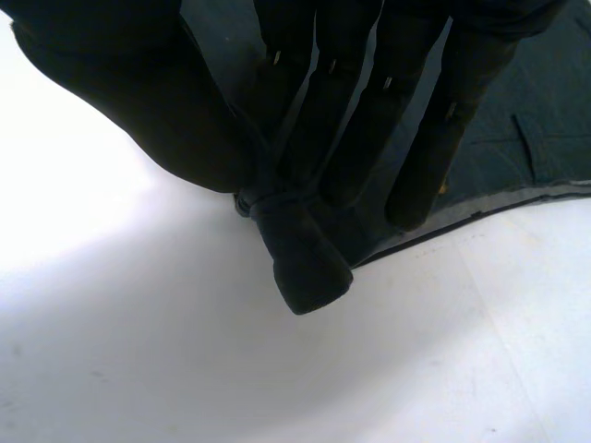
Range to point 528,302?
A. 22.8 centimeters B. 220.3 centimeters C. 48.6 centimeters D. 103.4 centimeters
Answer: A. 22.8 centimeters
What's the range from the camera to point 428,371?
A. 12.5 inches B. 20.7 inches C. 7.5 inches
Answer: C. 7.5 inches
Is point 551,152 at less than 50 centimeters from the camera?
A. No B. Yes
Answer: B. Yes
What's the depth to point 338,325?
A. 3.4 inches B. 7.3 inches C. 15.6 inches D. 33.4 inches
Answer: B. 7.3 inches
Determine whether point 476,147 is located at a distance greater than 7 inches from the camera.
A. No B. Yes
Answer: B. Yes
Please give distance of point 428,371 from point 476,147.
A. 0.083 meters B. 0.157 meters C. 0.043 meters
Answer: B. 0.157 meters
